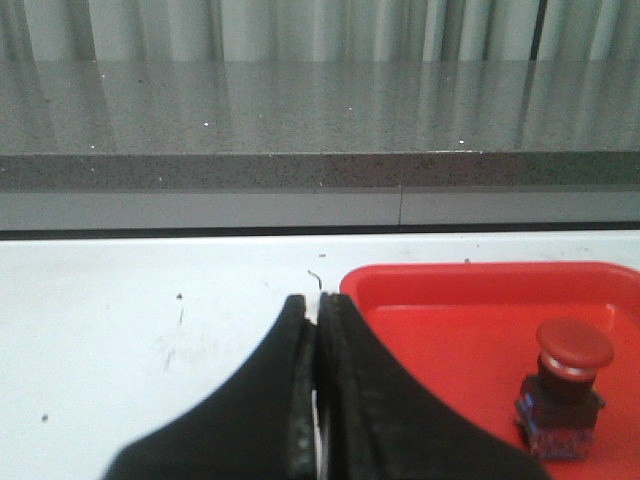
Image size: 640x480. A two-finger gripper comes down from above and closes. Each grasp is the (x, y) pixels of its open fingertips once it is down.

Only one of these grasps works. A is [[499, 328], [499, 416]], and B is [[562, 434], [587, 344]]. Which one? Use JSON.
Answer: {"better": "B", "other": "slips"}

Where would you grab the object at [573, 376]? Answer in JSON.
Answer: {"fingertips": [[508, 359], [624, 401]]}

